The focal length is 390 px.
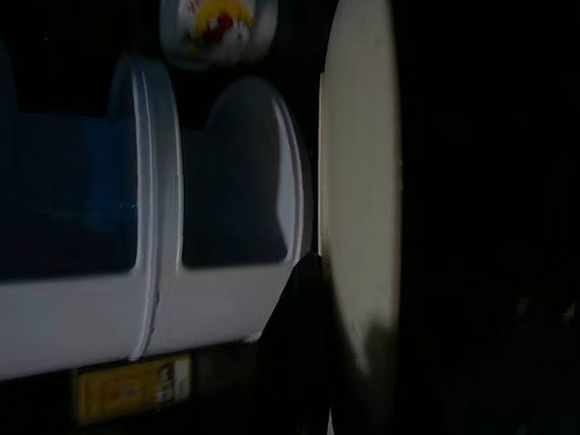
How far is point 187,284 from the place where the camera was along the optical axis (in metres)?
0.255

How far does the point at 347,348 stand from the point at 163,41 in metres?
0.337

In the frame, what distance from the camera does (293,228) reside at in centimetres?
28.4

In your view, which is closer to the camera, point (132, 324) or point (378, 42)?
point (378, 42)

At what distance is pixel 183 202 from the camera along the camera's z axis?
25.6 cm

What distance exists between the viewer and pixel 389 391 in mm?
61

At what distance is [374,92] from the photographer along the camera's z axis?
2.62 inches

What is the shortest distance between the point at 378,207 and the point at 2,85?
30.2cm

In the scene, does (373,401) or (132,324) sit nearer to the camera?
(373,401)

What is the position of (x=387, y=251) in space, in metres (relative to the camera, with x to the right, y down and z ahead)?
(0.015, 0.005, 0.060)

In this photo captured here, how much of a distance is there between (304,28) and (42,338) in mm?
276

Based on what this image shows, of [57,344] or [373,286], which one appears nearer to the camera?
[373,286]

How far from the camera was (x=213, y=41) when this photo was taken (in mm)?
320

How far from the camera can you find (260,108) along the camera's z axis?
32.6 centimetres

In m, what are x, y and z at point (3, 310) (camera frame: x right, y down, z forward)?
(-0.153, 0.050, 0.210)

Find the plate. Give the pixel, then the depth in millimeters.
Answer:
[360, 183], 72 millimeters

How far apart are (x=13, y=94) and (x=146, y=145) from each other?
0.111m

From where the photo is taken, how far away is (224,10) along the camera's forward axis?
308 millimetres
